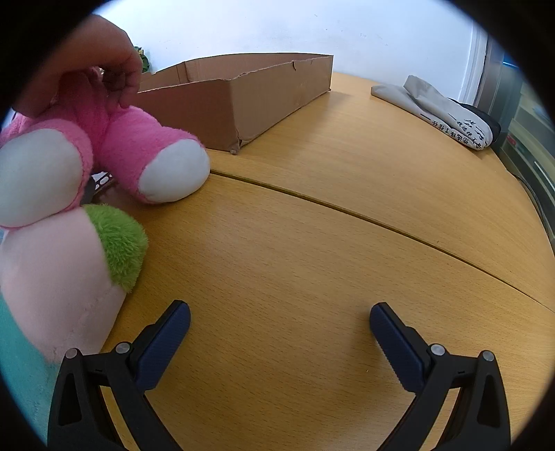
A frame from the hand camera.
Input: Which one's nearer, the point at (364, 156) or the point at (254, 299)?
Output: point at (254, 299)
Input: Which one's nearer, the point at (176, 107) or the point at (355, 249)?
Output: point at (355, 249)
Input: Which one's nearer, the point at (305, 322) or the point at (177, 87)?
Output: point at (305, 322)
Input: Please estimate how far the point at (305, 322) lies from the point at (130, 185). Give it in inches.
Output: 6.4
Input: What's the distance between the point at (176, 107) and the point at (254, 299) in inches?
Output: 8.4
